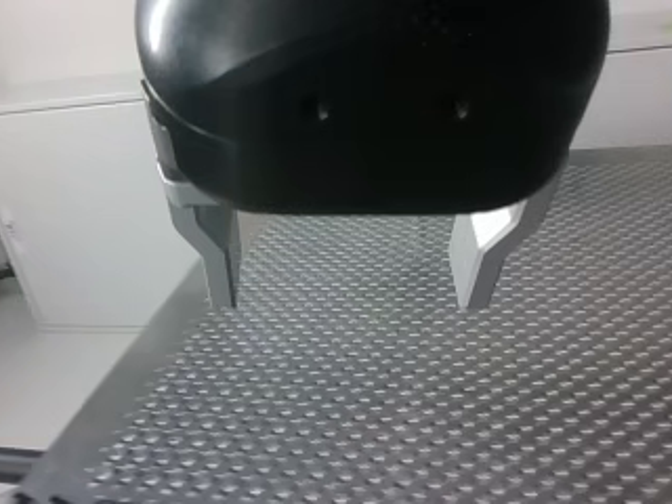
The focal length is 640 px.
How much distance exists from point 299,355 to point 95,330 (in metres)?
1.581

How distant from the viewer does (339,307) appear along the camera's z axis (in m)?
0.633

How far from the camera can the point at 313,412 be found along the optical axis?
1.641ft

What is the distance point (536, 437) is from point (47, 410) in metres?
1.614

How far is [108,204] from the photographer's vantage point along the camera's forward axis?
5.608 ft

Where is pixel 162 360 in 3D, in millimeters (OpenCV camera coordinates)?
(-162, 101, 587)

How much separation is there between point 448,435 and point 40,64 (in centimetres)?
182.5

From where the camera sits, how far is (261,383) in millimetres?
540

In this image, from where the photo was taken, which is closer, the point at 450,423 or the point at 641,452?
the point at 641,452

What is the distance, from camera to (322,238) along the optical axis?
2.547 ft

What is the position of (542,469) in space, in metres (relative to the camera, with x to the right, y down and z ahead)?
(0.136, 0.144, 0.428)

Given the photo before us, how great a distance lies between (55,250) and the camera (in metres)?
1.845

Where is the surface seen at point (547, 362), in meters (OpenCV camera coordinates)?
(0.170, 0.089, 0.525)

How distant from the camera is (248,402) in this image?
0.519 m

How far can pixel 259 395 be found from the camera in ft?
1.721

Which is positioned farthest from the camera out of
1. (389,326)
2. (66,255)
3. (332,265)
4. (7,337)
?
(7,337)

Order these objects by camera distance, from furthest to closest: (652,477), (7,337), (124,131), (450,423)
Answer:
(7,337), (124,131), (450,423), (652,477)

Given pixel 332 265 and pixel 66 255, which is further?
pixel 66 255

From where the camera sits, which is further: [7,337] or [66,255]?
[7,337]

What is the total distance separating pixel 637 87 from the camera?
50.42 inches

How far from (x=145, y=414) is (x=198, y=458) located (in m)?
0.078

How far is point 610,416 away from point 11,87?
1.935 meters

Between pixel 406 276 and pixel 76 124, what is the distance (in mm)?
1226
